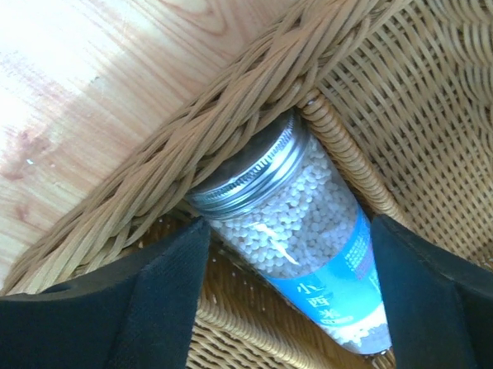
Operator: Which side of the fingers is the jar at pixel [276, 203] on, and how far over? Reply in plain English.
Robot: 0.006 m to the left or so.
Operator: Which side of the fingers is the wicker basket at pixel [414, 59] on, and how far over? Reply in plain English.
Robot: 0.065 m to the right or so.
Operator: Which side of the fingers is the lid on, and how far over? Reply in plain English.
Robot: 0.013 m to the left or so.
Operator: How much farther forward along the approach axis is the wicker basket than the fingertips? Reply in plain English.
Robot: 0.092 m from the fingertips.
